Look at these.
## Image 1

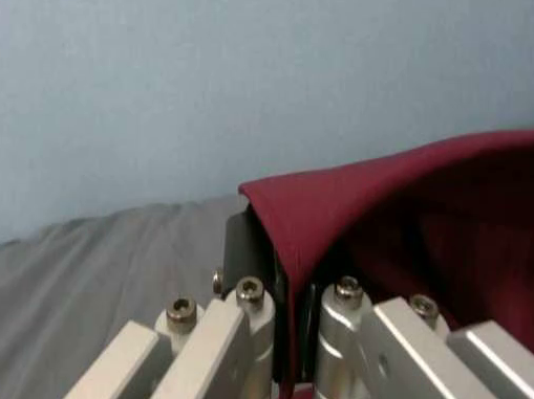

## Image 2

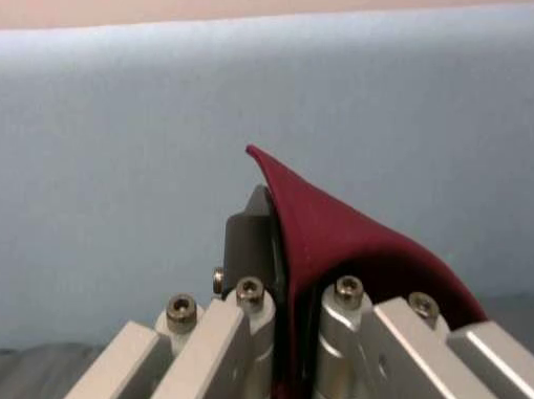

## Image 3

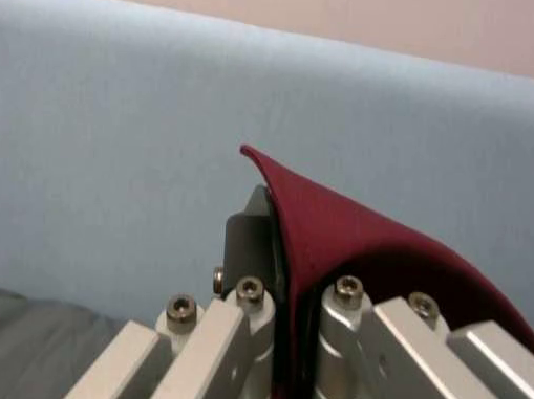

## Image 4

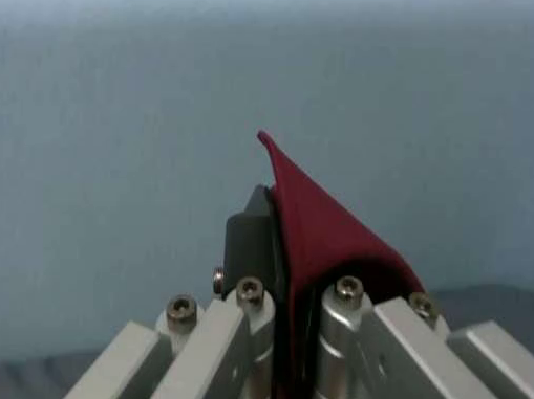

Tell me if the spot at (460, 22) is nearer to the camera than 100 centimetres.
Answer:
yes
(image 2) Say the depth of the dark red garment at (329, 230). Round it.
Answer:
Its depth is about 10 centimetres.
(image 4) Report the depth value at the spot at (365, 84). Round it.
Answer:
46 centimetres or so.
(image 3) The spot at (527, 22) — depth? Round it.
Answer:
That's 61 centimetres.
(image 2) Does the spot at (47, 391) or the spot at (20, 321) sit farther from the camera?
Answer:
Looks like the spot at (20, 321).
